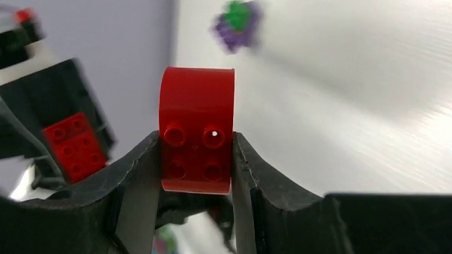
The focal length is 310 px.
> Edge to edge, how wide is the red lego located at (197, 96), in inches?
1.2 in wide.
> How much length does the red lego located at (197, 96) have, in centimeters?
Somewhere around 5.7 cm.
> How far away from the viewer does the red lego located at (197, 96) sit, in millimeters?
Looks like 132 mm.
